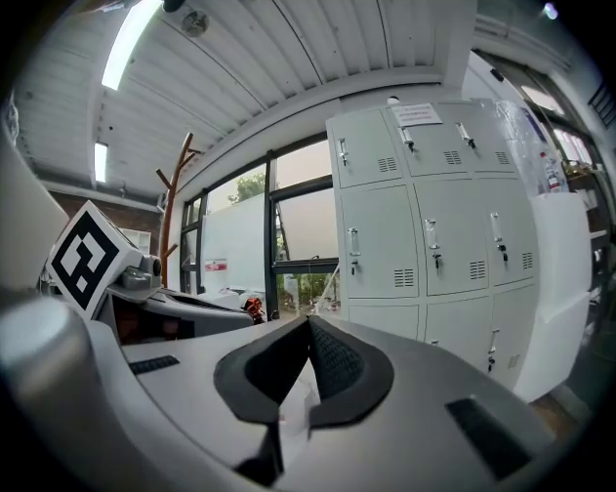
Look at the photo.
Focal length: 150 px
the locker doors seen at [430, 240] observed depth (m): 0.43
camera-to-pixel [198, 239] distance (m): 2.32
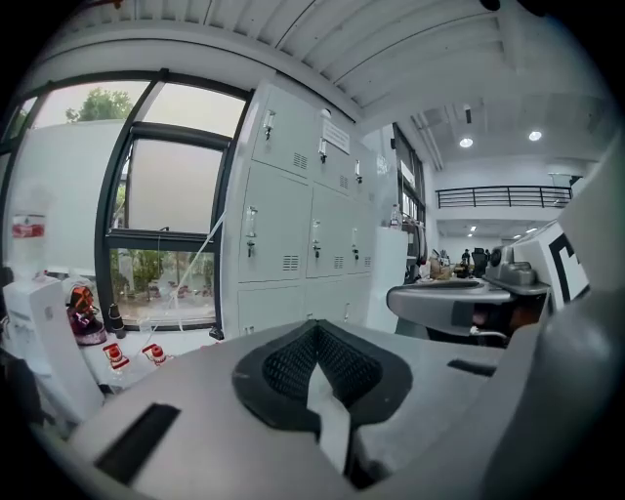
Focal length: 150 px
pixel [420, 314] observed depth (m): 0.09
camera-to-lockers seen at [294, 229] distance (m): 0.61
